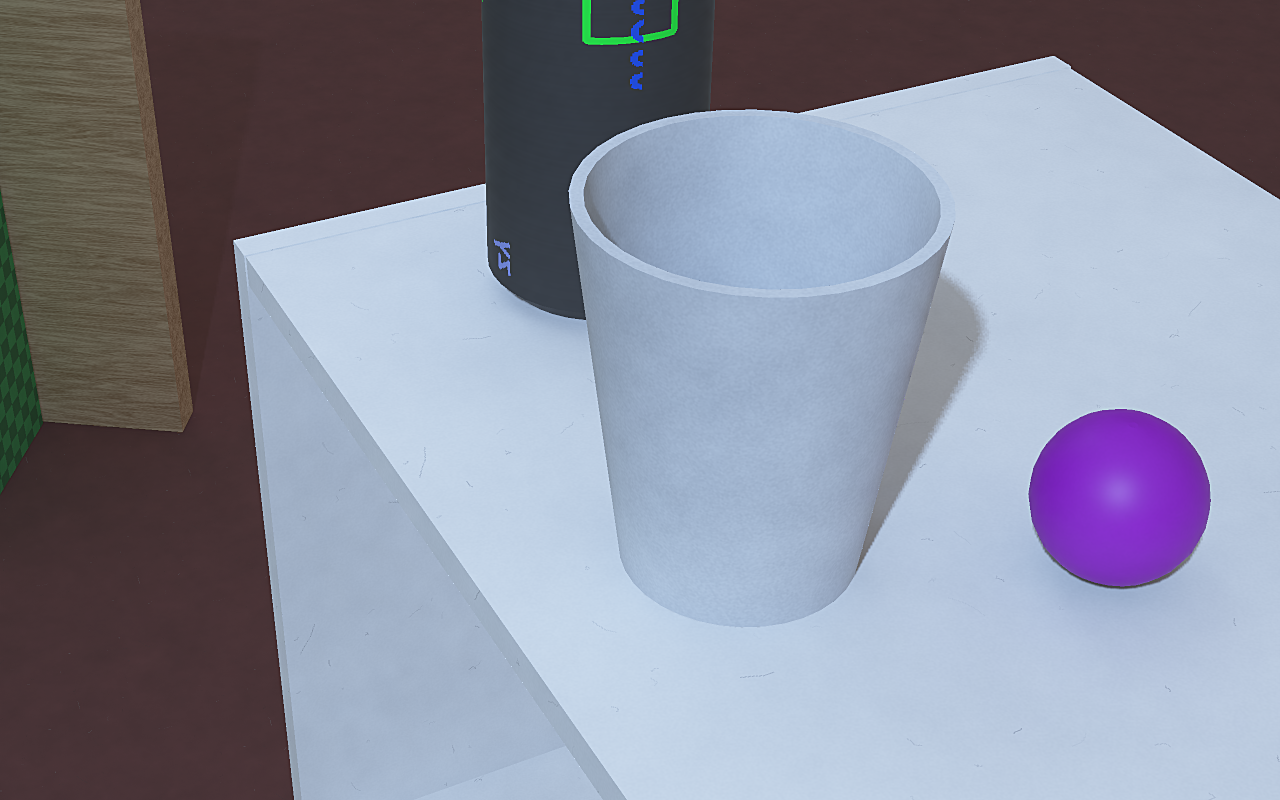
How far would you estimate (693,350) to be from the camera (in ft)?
1.261

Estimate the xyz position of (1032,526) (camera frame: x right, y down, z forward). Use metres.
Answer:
(0.093, 0.030, 0.466)

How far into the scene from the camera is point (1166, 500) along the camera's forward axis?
0.424m

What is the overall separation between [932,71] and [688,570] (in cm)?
362.2

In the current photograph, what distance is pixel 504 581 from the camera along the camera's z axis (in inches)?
17.53

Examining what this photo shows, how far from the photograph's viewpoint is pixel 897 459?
48.7 cm

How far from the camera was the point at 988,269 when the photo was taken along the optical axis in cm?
56.4

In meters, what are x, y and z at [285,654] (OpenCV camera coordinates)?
(-0.116, 0.084, 0.647)

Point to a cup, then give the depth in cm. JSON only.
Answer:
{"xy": [751, 375], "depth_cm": 38.5}

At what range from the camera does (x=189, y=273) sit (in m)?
3.233

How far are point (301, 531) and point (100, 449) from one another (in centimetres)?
230.6

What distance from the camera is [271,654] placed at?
2.481 meters

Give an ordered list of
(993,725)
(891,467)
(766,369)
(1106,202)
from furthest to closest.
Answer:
(1106,202) → (891,467) → (993,725) → (766,369)

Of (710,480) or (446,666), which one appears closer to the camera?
(710,480)

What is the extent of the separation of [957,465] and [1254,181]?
3.292m

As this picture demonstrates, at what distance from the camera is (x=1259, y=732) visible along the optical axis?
411 mm

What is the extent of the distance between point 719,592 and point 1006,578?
0.070 meters

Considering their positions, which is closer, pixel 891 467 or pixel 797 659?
pixel 797 659
